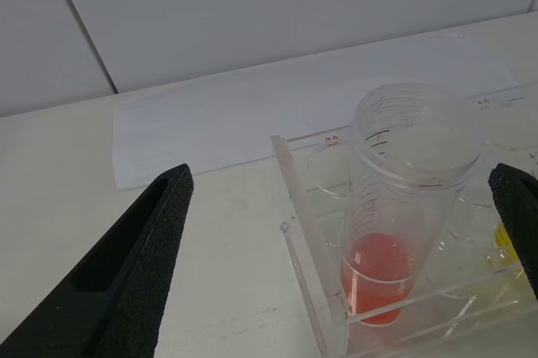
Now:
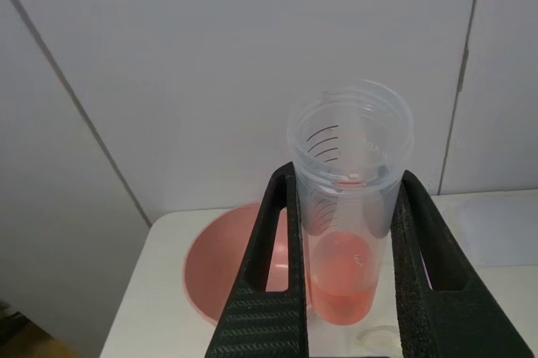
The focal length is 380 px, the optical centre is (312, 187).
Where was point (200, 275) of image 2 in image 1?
out of view
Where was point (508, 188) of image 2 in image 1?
[219, 70]
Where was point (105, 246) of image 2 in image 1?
out of view
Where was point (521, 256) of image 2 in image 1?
[204, 160]
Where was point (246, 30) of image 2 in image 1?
out of view
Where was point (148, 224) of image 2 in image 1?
out of view
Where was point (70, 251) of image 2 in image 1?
out of view
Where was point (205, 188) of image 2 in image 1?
out of view
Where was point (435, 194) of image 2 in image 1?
[105, 95]
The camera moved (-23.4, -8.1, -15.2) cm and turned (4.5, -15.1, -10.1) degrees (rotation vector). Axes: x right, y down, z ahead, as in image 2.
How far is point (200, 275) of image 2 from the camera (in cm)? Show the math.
In image 1: out of view, so can't triangulate
Estimated depth ≈ 38.6 cm
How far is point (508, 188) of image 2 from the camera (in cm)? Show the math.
In image 1: (219, 70)
Lens distortion: small
Corrected for the turn = (219, 70) rotated by (-4.5, 15.1, 10.1) degrees = (340, 99)
Disparity in x = 340 − 508 = -168 px
Pixels from centre = 340 − 312 = 28 px
Depth = (focal length × move right − pixels from centre × move ahead) / disparity = (380 × (-23.4) − 28 × (-15.2)) / (-168) = (-8892 − (-425.6)) / (-168) = -8466.4 / (-168) = 50.4 cm
